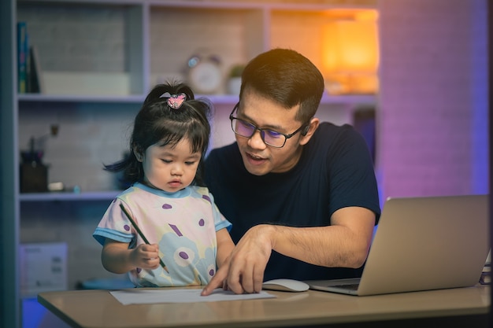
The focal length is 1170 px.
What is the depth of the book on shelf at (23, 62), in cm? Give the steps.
Edges: (22, 21), (23, 93)
True size ≈ 23.4 cm
Apparent size = √((23 - 22)² + (93 - 21)²) = 72 px
Distance from the camera = focal length · true size / apparent size = 1170 · 23.4 / 72 = 380.2 cm
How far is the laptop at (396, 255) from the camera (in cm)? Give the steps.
Edges: (308, 282), (481, 272)
True size ≈ 30.2 cm
Apparent size = √((481 - 308)² + (282 - 272)²) = 173 px
Distance from the camera = focal length · true size / apparent size = 1170 · 30.2 / 173 = 204.2 cm
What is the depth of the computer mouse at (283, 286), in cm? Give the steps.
Edges: (262, 283), (309, 287)
True size ≈ 8.4 cm
Apparent size = √((309 - 262)² + (287 - 283)²) = 47 px
Distance from the camera = focal length · true size / apparent size = 1170 · 8.4 / 47 = 209.1 cm
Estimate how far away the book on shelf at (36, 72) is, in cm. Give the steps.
Edges: (33, 45), (36, 93)
True size ≈ 15.7 cm
Apparent size = √((36 - 33)² + (93 - 45)²) = 48 px
Distance from the camera = focal length · true size / apparent size = 1170 · 15.7 / 48 = 382.7 cm
